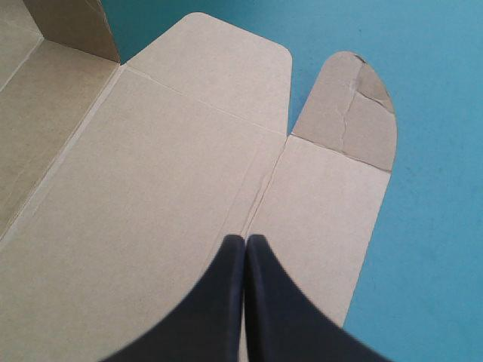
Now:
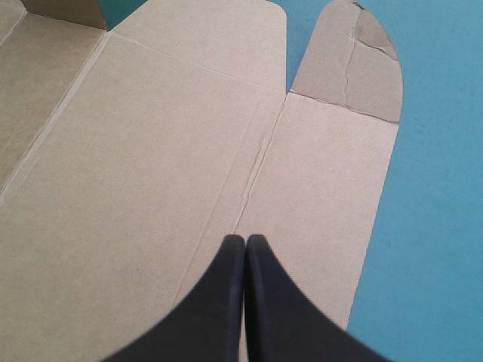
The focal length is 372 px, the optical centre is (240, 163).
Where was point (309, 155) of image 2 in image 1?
[305, 198]
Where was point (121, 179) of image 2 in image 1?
[128, 211]
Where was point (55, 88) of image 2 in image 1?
[69, 118]
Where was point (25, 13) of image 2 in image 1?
[41, 39]
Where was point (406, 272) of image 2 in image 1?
[388, 316]
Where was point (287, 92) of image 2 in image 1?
[288, 134]
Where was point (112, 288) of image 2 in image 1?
[115, 317]
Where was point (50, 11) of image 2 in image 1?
[67, 42]
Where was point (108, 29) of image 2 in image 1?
[121, 63]
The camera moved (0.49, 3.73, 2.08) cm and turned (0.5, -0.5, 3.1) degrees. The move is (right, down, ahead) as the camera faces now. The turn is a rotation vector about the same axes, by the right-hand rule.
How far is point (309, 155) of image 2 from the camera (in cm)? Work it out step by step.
Match in image 1: (305, 198)
Lens distortion: small
With the camera's turn undone = (305, 198) rotated by (-0.5, 0.5, -3.1) degrees = (310, 198)
Shift in y = 198 − 155 = 43 px
Pixels from centre = 198 − 163 = 35 px
Depth = (focal length × move down − pixels from centre × move ahead) / shift = (372 × 3.73 − 35 × 2.08) / 43 = (1387.56 − 72.8) / 43 = 1314.76 / 43 = 30.6 cm
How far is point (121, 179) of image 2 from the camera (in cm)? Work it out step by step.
Match in image 1: (128, 211)
Lens distortion: small
With the camera's turn undone = (128, 211) rotated by (-0.5, 0.5, -3.1) degrees = (134, 220)
Shift in y = 220 − 179 = 41 px
Pixels from centre = 220 − 163 = 57 px
Depth = (focal length × move down − pixels from centre × move ahead) / shift = (372 × 3.73 − 57 × 2.08) / 41 = (1387.56 − 118.56) / 41 = 1269 / 41 = 31.0 cm
